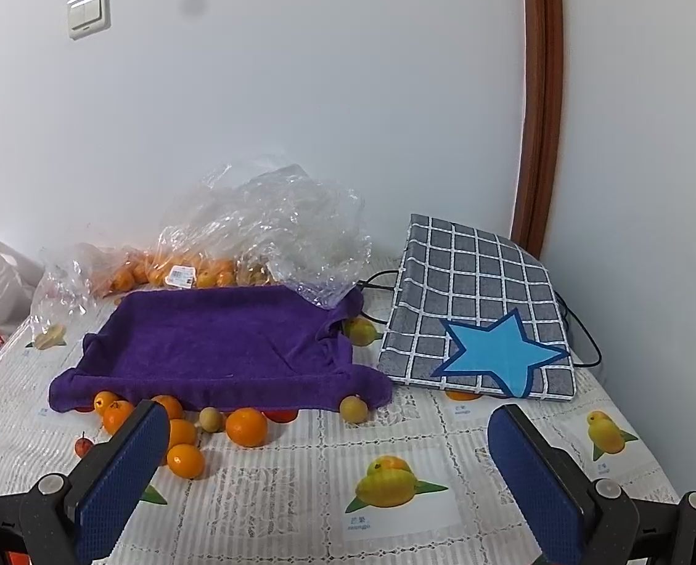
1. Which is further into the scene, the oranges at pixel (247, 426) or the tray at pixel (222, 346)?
Of the oranges at pixel (247, 426) and the tray at pixel (222, 346), the more distant from the viewpoint is the tray.
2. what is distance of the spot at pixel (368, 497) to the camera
The distance from the camera to the spot at pixel (368, 497) is 11 inches.
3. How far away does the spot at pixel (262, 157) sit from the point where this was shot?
The picture puts the spot at pixel (262, 157) at a depth of 25 inches.
